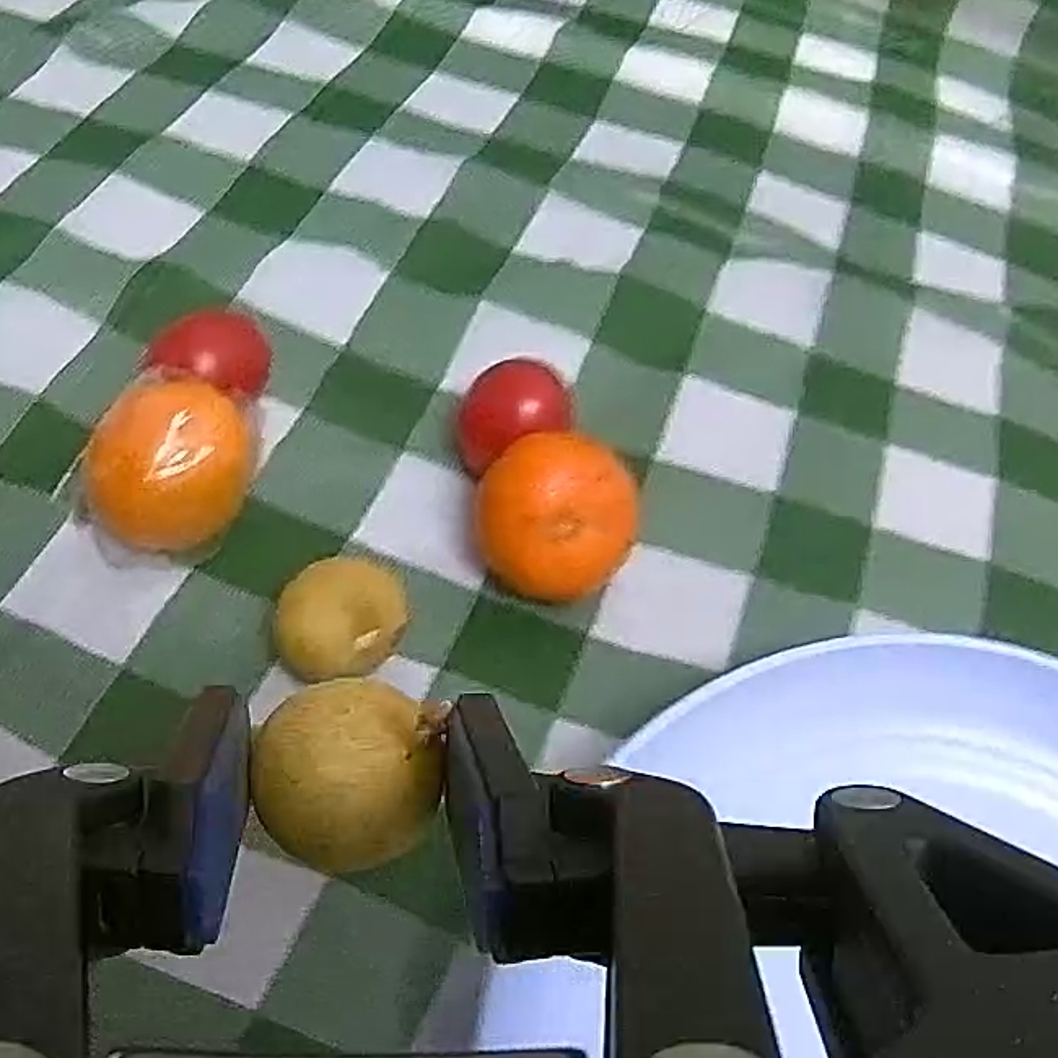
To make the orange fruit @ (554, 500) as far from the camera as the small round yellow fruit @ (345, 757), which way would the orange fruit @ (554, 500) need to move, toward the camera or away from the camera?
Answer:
toward the camera
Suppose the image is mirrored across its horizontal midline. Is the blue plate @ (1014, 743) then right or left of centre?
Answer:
right
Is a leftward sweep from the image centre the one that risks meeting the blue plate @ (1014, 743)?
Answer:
no
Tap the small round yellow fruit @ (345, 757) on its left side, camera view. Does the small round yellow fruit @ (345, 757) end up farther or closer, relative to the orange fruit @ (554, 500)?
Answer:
closer
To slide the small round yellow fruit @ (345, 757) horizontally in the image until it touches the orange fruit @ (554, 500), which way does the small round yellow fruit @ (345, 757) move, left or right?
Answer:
right
